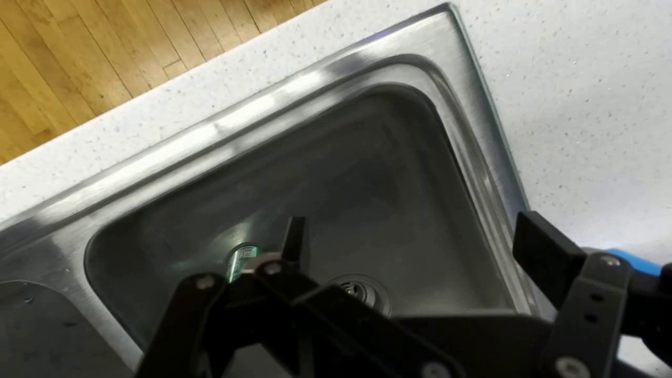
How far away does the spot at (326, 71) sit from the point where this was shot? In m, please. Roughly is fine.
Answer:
around 0.32 m
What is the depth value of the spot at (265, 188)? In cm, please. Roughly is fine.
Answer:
around 48 cm
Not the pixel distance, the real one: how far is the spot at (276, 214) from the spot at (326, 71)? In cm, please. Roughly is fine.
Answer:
around 23 cm
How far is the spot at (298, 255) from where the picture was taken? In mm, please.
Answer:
around 125 mm
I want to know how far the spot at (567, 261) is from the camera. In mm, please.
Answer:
around 123 mm
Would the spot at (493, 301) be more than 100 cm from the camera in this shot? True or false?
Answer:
false
